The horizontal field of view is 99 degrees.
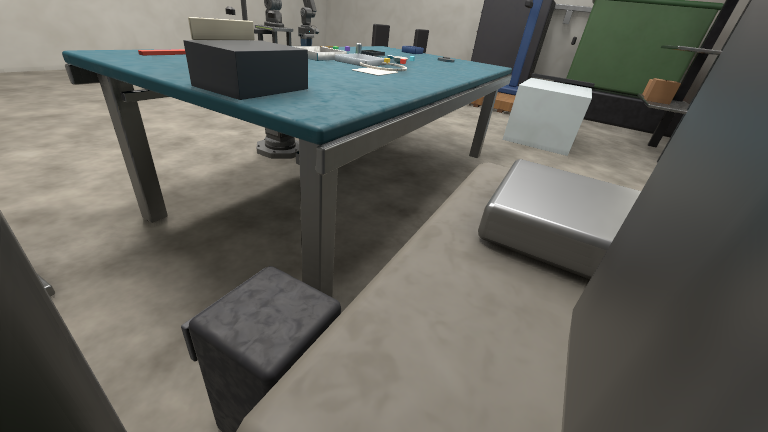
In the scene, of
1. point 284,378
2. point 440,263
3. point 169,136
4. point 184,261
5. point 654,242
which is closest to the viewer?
point 654,242

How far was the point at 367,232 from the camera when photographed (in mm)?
1872

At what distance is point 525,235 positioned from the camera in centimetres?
36.1

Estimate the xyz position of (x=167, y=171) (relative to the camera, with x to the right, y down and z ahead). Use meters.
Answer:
(-1.466, -0.301, 2.228)

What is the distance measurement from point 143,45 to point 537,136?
5.758m

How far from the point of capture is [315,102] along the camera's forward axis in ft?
3.411

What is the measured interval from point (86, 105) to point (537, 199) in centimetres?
428.8

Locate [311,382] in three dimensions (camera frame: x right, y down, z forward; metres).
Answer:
(-0.049, 0.112, 0.222)

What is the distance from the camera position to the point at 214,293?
4.480 ft

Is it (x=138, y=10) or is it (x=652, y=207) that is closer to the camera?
(x=652, y=207)

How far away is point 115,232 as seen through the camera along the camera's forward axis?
162.7 cm

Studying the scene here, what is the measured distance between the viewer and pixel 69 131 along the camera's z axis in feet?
8.585

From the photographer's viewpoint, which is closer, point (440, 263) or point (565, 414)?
point (565, 414)

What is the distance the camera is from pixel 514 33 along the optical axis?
567.8 cm

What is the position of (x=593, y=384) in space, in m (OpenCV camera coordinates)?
(0.067, 0.054, 0.105)

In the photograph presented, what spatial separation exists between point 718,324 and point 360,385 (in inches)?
7.95

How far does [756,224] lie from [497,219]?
0.312m

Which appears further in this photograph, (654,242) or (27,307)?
(654,242)

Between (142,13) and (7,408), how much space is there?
21.697ft

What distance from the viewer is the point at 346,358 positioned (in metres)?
0.240

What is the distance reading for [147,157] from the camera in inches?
62.44

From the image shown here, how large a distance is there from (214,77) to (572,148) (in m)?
3.912

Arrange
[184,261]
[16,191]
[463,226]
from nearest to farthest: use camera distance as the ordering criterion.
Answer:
[463,226]
[184,261]
[16,191]
